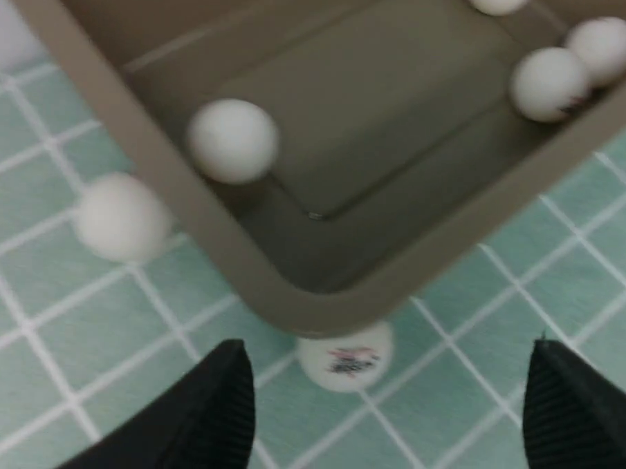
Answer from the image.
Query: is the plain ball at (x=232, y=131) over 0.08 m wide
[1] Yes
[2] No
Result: 2
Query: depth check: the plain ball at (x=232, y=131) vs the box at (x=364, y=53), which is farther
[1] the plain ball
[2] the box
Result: 2
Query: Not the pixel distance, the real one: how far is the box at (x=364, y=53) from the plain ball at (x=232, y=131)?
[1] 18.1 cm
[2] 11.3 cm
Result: 2
